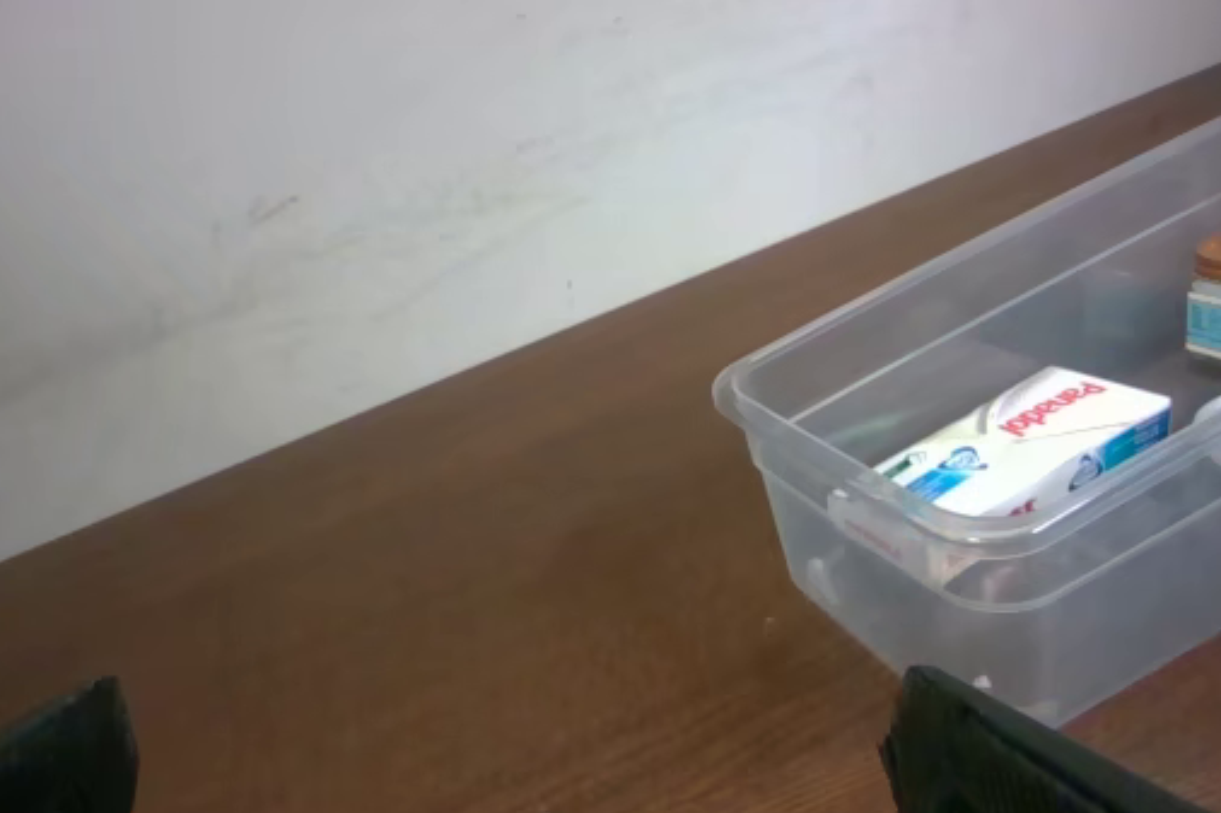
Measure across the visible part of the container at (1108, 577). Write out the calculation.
Physical span ≈ 16.5 cm
Opposite edges: (988, 232), (1197, 643)
Span in the image = √((1197 - 988)² + (643 - 232)²) = 461 px
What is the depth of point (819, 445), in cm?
23.8
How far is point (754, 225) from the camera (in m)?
0.63
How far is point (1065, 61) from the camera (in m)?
0.62
